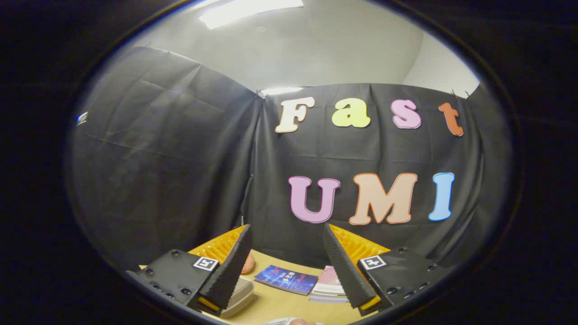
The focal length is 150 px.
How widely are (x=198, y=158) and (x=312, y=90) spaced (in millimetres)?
848

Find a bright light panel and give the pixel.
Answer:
(250, 11)

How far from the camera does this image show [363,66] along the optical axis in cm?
68.9

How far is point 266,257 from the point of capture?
708 mm

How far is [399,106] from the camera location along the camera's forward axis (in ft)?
1.980

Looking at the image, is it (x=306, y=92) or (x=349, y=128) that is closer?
(x=349, y=128)

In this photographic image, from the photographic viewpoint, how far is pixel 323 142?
2.620 feet

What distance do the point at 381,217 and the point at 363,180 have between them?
0.242 metres

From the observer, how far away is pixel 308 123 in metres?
0.856

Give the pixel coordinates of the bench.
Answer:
(280, 304)

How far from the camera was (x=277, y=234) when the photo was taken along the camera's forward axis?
0.874 m

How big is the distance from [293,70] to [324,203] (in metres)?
1.089

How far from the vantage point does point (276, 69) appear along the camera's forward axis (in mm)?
895

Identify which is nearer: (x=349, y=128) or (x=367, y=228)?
(x=367, y=228)

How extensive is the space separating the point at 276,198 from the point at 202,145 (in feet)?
1.866

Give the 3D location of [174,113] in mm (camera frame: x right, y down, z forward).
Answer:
(-590, -316, 502)

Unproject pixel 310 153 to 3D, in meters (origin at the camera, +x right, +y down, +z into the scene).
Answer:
(0.098, -0.100, 0.833)

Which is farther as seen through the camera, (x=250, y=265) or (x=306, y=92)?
(x=306, y=92)

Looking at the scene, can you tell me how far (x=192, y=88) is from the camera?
556mm
